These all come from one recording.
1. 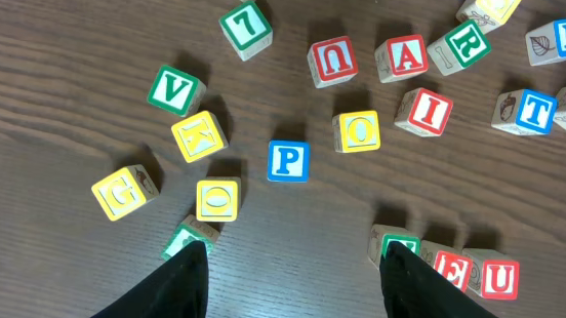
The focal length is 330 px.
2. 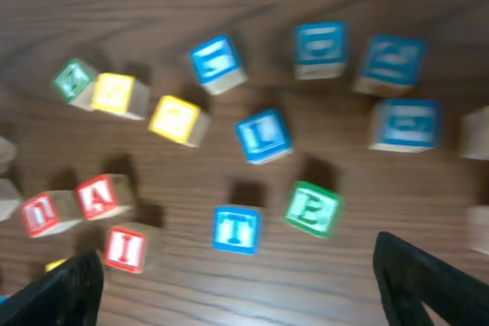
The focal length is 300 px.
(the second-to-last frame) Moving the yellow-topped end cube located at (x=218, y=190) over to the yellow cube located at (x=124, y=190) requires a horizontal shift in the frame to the left.
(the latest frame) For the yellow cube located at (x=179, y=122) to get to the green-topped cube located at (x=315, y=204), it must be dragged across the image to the right.
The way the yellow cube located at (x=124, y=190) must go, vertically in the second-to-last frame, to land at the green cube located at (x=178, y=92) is up.
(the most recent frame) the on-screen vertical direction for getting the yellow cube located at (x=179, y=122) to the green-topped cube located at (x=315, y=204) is down
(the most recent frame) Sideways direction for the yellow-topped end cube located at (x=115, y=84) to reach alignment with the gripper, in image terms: right.
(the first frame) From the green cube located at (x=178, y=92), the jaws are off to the right as seen in the photo.
